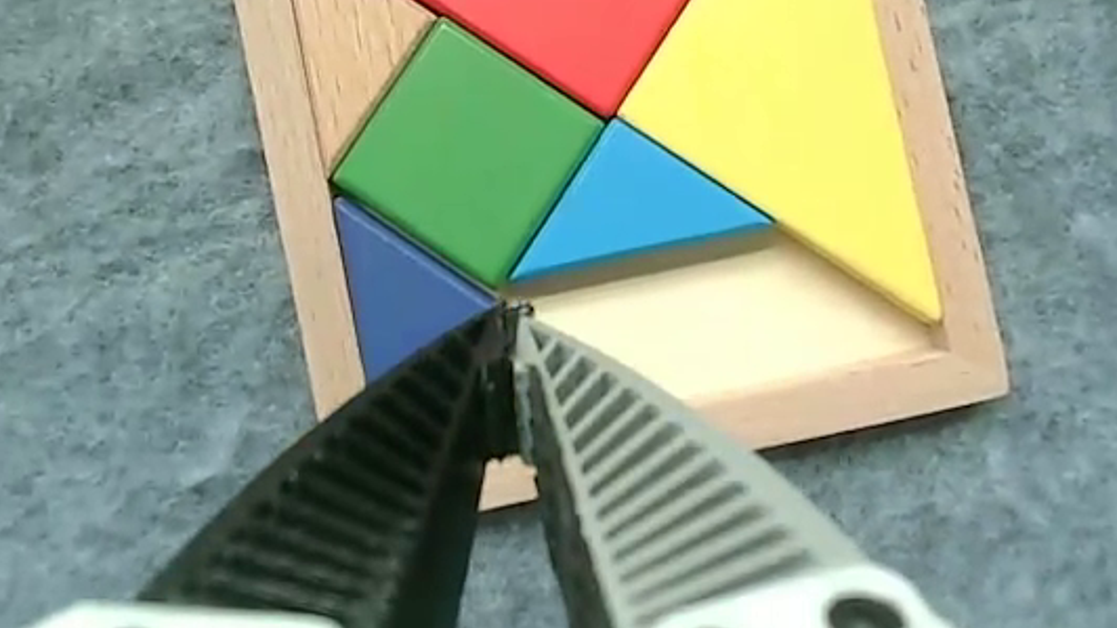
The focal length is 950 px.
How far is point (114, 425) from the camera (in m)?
0.175
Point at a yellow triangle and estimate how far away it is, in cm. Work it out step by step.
Pixel: (801, 70)
Edge pixels: (628, 120), (884, 63)
Apparent size = √((884 - 628)² + (120 - 63)²) = 262 px
True size ≈ 4.7 cm
Distance from the camera = focal length · true size / apparent size = 950 · 4.7 / 262 = 17.0 cm
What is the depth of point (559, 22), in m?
0.169
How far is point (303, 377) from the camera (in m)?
0.176
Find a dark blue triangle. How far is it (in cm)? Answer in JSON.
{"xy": [399, 301], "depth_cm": 16.7}
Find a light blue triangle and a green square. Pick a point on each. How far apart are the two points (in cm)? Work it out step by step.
Light blue triangle: at (630, 204), depth ≈ 16.7 cm
Green square: at (467, 150), depth ≈ 16.8 cm
Gap across the image ≈ 3.1 cm
Depth gap = 16.8 - 16.7 = 0.1 cm
Straight-line distance = √(gap across the image² + depth gap²) = √(3.1² + 0.1²) = 3.1 cm
